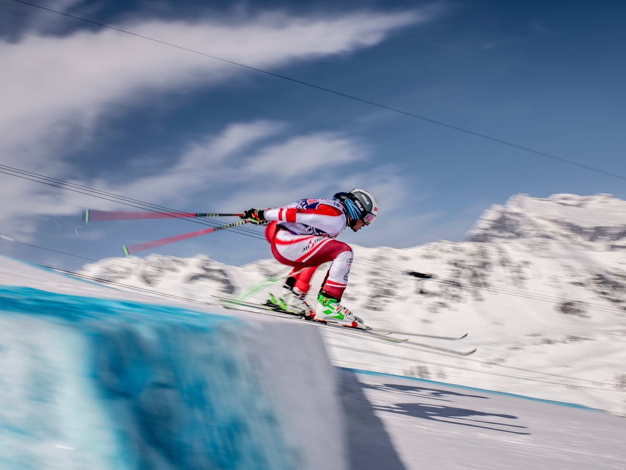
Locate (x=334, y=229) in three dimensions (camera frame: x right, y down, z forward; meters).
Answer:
(0.26, -0.07, 5.98)

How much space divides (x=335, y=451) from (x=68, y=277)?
2100 mm

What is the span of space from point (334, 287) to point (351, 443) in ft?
10.9

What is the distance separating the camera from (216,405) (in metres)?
1.53

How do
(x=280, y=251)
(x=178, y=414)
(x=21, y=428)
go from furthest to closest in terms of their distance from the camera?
(x=280, y=251)
(x=178, y=414)
(x=21, y=428)

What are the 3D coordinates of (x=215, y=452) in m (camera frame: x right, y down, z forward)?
(-0.28, 0.63, 1.44)

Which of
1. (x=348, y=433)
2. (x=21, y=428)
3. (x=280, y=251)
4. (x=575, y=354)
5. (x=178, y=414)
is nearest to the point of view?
(x=21, y=428)

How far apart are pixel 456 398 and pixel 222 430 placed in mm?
4845

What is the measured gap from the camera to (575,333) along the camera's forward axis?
240ft

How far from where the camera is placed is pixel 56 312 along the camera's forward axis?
134 cm

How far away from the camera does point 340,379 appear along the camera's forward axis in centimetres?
513

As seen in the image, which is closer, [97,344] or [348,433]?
[97,344]

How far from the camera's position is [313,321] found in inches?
230

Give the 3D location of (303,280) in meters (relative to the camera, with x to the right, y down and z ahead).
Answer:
(-0.13, 0.61, 6.58)

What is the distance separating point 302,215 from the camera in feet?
19.2

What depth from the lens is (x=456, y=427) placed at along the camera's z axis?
148 inches

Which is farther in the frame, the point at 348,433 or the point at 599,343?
the point at 599,343

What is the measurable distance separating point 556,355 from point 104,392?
59.5 meters

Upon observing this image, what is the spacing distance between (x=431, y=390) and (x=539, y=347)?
59103 mm

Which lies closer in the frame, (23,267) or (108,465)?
(108,465)

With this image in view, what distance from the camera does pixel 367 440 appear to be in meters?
2.92

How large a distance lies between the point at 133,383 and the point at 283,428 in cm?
63

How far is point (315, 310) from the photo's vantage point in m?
6.27
